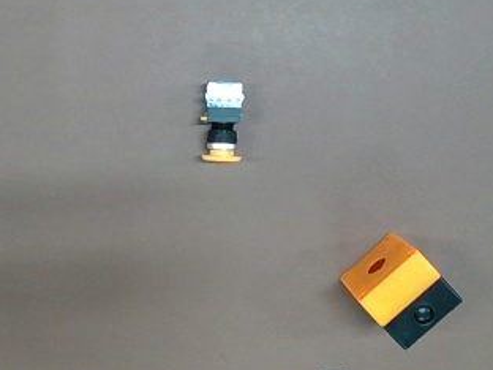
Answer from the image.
* **the orange block at column 394, row 274 est. width:** 7.1 cm
* **the orange block at column 394, row 274 distance to camera:** 55.2 cm
